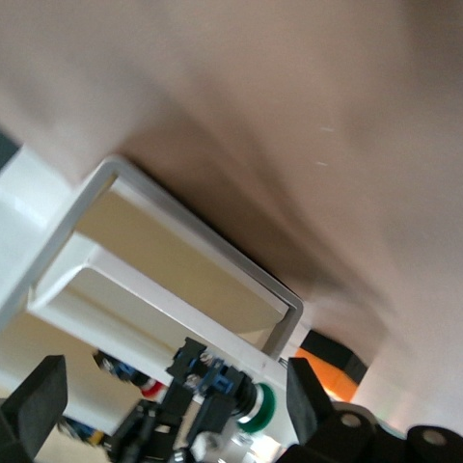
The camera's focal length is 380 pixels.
With respect to the gripper tips, the lateral displacement of the drawer at x=206, y=241 is 1.7 cm to the right.
In camera coordinates, the drawer at x=206, y=241 has a depth of 39.0 cm.
